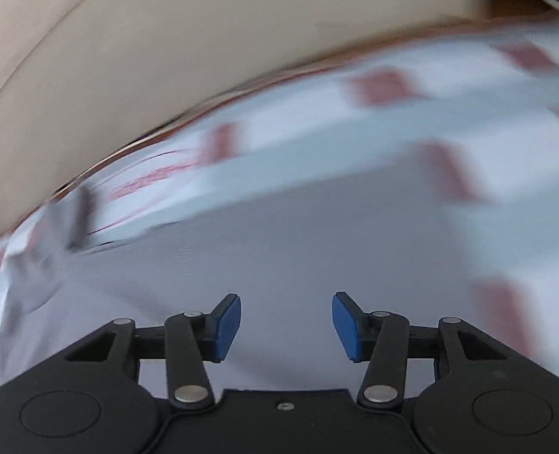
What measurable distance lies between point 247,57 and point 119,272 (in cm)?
31.8

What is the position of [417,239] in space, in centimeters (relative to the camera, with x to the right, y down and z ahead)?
(10.5, 1.0, 22.7)

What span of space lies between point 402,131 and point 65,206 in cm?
52.4

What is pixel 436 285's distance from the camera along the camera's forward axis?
0.675 ft

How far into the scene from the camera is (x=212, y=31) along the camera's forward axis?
0.340m

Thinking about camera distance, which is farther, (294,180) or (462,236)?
(294,180)

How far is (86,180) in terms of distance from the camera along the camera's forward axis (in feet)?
1.551

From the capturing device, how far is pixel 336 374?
20.5cm

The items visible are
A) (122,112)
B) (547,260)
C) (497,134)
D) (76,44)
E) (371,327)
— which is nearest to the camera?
(371,327)

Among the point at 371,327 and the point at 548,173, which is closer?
the point at 371,327

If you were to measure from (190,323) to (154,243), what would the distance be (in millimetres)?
279

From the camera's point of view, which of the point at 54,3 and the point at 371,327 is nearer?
the point at 371,327

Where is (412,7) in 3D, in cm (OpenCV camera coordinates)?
(17.8, -29.4, 32.7)

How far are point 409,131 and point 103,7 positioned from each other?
38.1 centimetres

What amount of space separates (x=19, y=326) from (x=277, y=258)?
0.469 m

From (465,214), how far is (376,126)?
0.434 feet

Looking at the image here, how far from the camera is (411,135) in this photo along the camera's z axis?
27.8 cm

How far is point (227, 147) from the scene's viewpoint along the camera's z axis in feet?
1.248

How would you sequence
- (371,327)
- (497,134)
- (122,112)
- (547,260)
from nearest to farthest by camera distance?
1. (371,327)
2. (547,260)
3. (497,134)
4. (122,112)

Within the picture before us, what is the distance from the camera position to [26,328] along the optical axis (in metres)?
0.371

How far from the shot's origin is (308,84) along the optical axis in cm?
38.1

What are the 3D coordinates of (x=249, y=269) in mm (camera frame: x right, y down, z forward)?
(-26, 37, 276)

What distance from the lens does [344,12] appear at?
33.5cm
